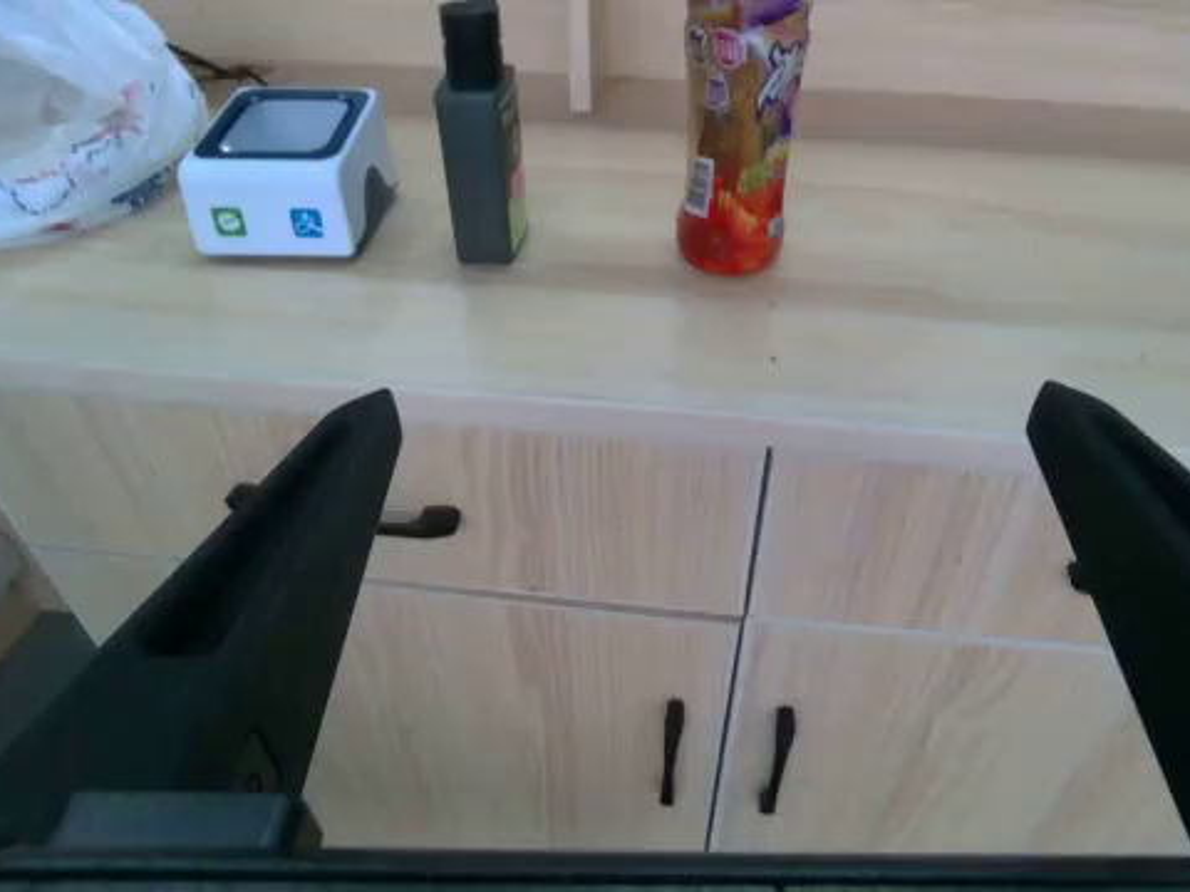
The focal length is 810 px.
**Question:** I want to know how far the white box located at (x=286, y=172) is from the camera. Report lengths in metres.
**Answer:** 0.457 m from the camera.

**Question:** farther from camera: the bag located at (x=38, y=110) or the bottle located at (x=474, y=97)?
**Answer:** My answer is the bag.

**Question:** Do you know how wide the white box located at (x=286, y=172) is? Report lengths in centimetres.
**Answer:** It's about 12.8 cm across.

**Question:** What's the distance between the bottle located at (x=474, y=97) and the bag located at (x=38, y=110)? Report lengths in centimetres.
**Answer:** They're about 48.4 cm apart.

